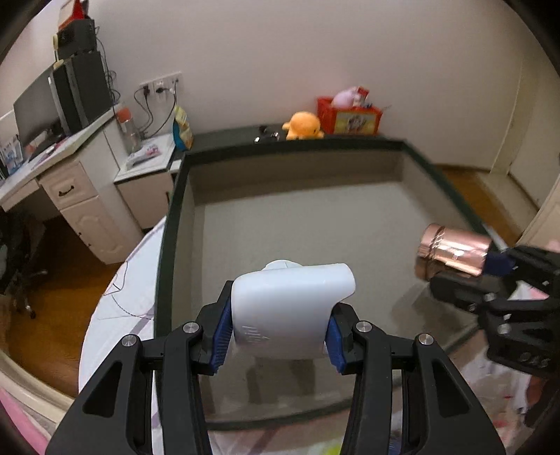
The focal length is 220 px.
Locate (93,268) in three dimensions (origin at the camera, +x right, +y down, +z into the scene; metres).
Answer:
(-1.095, 0.231, 0.948)

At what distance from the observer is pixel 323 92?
1.023m

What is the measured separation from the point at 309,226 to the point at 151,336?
17.1 centimetres

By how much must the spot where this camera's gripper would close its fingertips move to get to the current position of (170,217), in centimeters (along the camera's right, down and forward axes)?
(-7.8, -4.4, 1.8)

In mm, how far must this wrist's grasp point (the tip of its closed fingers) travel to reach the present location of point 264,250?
60

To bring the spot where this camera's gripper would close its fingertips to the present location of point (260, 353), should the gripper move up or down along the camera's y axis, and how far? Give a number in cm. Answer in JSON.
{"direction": "down", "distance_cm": 2.3}

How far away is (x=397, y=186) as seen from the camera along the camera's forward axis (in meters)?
0.248

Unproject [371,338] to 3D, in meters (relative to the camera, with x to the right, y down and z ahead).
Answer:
(0.036, 0.040, 0.067)

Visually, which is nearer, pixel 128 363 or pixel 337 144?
pixel 128 363

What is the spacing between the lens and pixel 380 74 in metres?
0.942

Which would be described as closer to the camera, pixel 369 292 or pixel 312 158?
pixel 369 292

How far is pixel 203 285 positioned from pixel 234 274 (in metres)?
0.027

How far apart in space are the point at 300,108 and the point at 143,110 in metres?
0.879

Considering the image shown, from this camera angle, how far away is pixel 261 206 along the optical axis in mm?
223

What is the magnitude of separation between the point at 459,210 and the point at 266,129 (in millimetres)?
1028

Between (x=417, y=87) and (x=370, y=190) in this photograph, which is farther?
(x=417, y=87)

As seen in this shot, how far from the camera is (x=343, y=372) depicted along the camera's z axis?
2.47 inches

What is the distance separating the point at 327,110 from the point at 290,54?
36.8cm

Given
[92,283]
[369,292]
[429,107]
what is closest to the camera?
[369,292]

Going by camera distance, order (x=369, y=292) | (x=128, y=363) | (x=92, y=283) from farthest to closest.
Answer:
(x=92, y=283)
(x=369, y=292)
(x=128, y=363)

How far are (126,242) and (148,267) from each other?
939 millimetres

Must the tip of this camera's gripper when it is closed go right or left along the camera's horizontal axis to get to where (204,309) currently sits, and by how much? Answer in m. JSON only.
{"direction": "left", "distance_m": 0.031}

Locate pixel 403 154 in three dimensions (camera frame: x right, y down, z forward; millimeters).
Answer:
(170, -100, 235)

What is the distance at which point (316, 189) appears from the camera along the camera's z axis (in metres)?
0.240

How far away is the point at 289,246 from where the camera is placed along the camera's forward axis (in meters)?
0.190

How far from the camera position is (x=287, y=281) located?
0.090m

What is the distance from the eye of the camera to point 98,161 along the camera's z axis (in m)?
0.648
